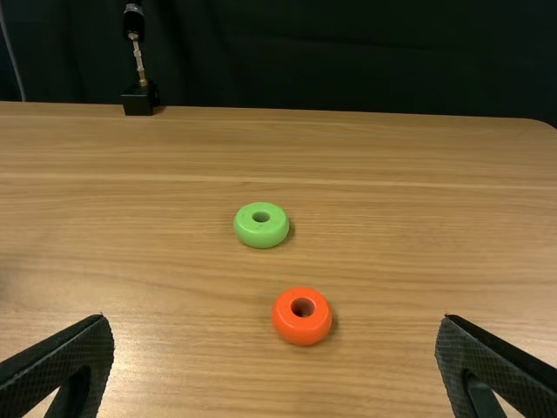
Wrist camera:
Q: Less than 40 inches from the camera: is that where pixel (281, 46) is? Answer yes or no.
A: Yes
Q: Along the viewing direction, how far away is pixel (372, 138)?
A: 51 centimetres
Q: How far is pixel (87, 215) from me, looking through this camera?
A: 35 centimetres
